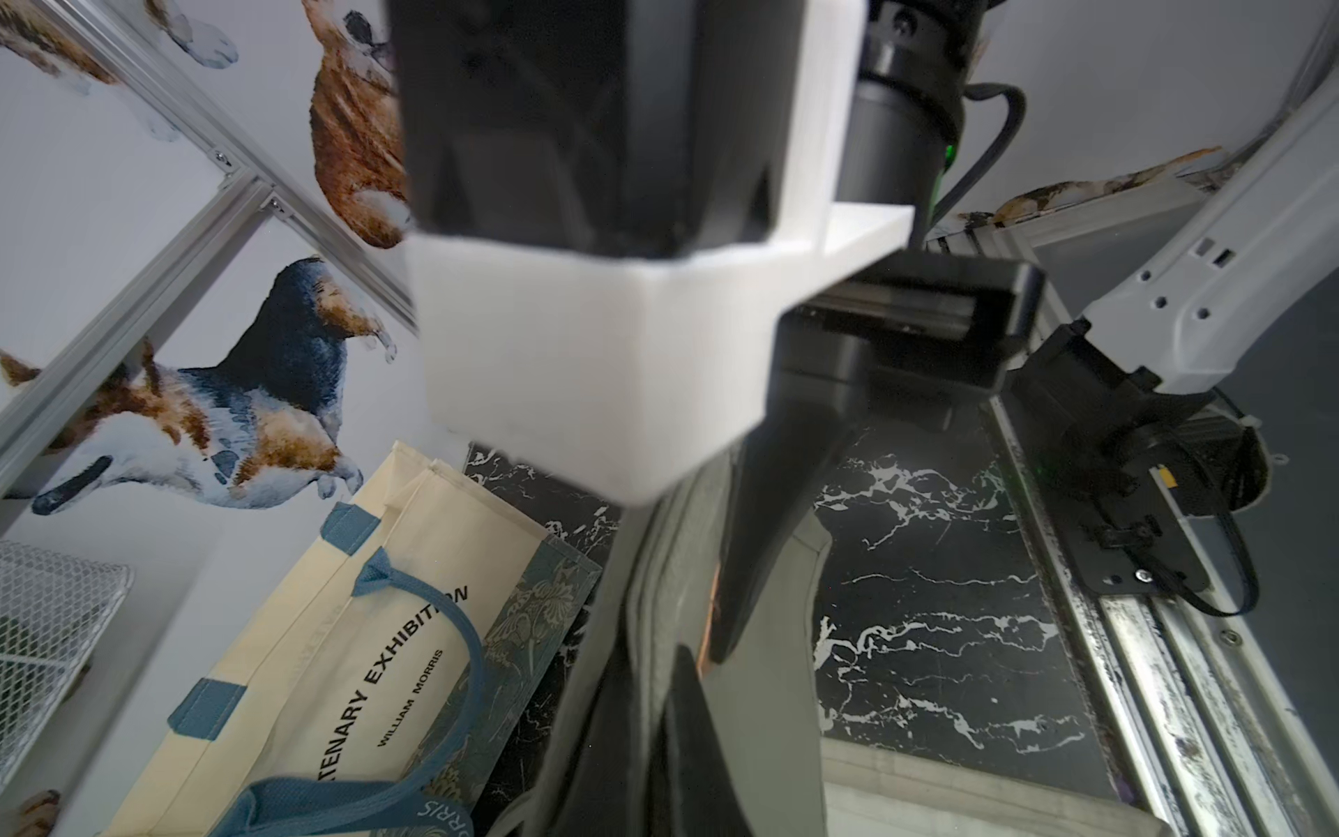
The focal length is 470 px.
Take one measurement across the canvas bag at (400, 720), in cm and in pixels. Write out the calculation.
Real size ≈ 25.9 cm
Opposite edges: (243, 631), (488, 771)
Size in the image = √((488 − 243)² + (771 − 631)²) = 282 px
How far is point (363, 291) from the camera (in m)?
0.686
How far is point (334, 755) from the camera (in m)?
0.367
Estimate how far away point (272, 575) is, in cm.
52.2
